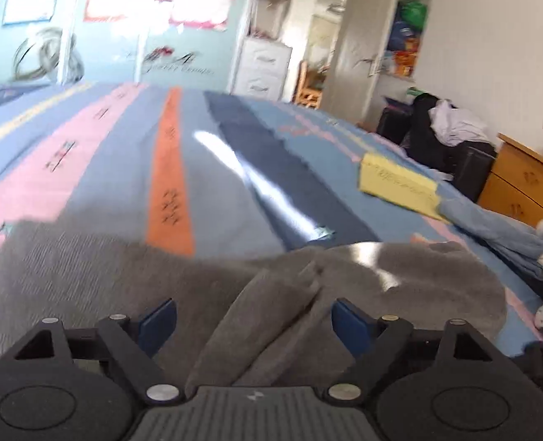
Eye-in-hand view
Q1. Estimate the camera's range to point (143, 234). Reply in plain English.
A1. Around 31.3 cm.

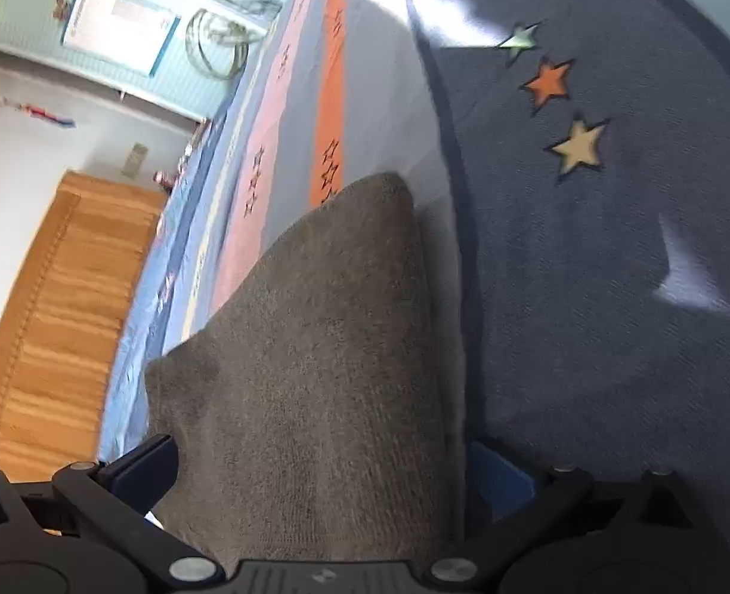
Q2. Estimate the camera's range to point (235, 120). Reply in plain English.
A2. Around 103.7 cm.

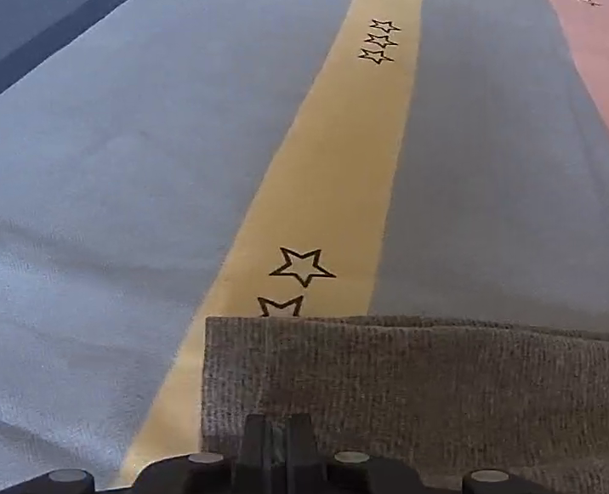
Q3. Estimate the camera's range to point (560, 471). Reply in plain English.
A3. Around 16.2 cm.

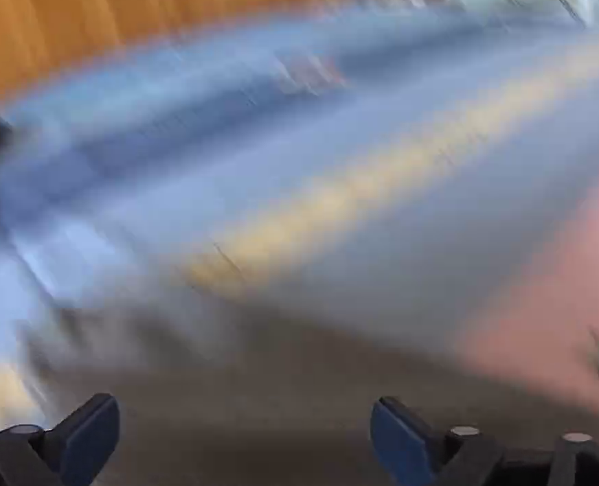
Q4. Estimate the camera's range to point (144, 90). Reply in plain English.
A4. Around 86.6 cm.

